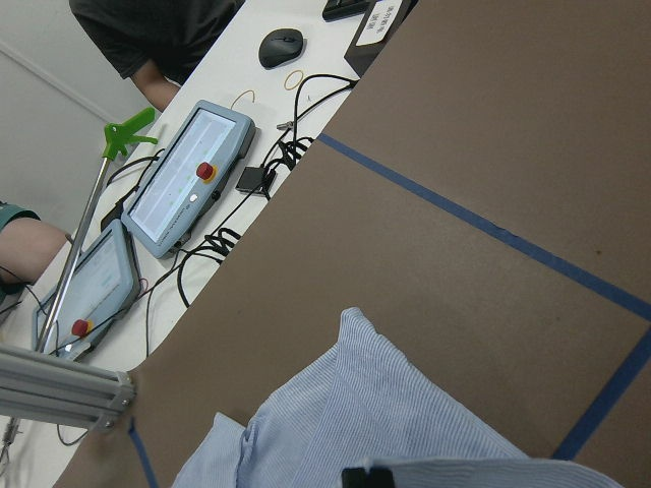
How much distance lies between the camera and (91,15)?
1231 mm

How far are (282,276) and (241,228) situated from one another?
0.27m

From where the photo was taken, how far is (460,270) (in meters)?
0.38

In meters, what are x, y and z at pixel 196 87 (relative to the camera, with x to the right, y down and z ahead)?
(-0.300, -0.357, 1.087)

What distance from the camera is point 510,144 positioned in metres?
0.41

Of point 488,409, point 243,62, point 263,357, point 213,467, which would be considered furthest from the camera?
point 243,62

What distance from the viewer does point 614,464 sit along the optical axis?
27.3 cm

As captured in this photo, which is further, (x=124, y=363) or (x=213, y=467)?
(x=124, y=363)

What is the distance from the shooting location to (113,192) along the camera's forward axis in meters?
1.11

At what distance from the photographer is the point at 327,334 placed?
17.12 inches

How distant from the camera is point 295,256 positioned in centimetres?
50.5

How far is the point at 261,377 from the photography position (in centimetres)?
45.8

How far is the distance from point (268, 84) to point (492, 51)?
20.73 inches

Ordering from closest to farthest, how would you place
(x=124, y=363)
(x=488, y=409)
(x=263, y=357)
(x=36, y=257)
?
(x=488, y=409), (x=263, y=357), (x=124, y=363), (x=36, y=257)

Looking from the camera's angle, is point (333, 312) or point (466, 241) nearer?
point (466, 241)

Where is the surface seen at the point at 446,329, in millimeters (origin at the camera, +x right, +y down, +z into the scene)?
(94, 69, 369)

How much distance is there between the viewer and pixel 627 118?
0.36 m

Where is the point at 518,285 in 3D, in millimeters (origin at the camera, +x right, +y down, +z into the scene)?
(143, 32, 352)

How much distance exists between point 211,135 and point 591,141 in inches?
26.64

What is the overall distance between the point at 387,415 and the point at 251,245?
272 mm

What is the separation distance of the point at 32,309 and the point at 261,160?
2.457 feet

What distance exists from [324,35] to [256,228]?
47.3 cm

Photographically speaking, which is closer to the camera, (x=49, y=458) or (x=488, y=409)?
(x=488, y=409)
